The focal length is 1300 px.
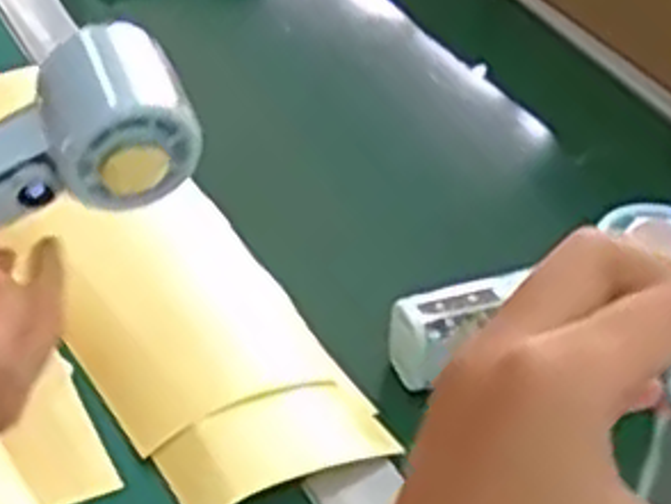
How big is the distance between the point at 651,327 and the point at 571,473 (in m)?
0.04

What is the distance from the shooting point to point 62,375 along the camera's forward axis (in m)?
0.56

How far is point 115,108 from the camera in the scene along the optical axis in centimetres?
49.9

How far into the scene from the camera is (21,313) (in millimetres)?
481

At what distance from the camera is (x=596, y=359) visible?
0.920 ft

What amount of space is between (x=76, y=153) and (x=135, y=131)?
2.5cm

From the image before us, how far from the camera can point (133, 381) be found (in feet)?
2.01

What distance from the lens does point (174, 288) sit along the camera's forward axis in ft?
2.03

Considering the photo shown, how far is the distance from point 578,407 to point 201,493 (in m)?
0.27

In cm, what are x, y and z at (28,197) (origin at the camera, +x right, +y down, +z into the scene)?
(-12.5, -2.2, 52.1)

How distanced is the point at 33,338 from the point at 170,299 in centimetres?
14.0

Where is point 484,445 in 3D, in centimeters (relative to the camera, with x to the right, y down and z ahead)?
(3.1, 4.1, 28.1)

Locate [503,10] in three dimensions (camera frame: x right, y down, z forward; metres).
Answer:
(0.119, -0.173, 0.939)

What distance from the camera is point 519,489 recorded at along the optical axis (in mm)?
273

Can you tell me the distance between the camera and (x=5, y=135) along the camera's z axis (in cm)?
52.1

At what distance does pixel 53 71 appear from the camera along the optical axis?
1.720ft
